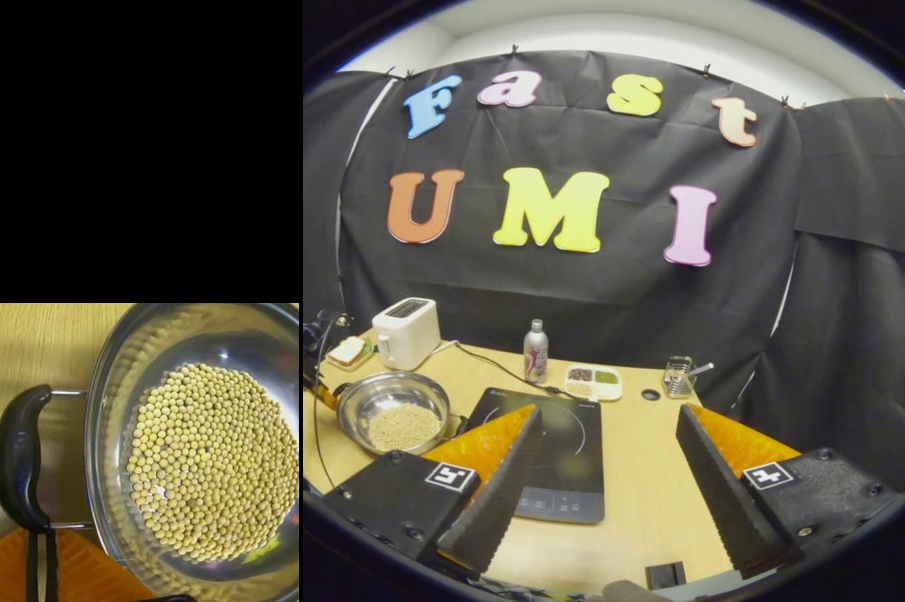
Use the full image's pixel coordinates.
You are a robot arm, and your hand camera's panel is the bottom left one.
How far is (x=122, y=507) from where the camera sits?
0.19 m

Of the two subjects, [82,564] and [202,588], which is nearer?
[82,564]

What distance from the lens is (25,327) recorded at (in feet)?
0.65

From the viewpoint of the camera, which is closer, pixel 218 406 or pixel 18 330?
pixel 18 330

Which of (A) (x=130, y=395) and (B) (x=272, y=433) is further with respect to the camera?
(B) (x=272, y=433)

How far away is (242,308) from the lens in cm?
20.3

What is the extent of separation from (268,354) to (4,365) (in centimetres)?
22.4

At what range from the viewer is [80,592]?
3.70 inches

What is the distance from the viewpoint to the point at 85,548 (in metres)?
0.13

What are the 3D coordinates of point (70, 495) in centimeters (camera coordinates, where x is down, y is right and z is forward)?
(3.2, -4.9, 18.8)

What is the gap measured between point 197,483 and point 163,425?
55 mm

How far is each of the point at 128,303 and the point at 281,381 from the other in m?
0.16

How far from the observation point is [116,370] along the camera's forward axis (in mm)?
156

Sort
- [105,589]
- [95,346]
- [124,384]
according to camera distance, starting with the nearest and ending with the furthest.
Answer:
[105,589], [124,384], [95,346]

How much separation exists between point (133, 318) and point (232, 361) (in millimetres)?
128

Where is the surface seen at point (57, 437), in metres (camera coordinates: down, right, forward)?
(-0.011, -0.061, 0.192)

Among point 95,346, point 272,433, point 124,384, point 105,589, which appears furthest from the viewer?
point 272,433

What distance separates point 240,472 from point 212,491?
0.03 metres

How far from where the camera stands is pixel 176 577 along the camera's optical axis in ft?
0.64

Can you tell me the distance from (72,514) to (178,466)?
0.278 ft

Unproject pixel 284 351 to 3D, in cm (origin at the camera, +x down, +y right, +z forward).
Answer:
(-9.1, 12.9, 23.9)

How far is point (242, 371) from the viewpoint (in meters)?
0.26

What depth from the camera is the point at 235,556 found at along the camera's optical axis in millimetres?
221
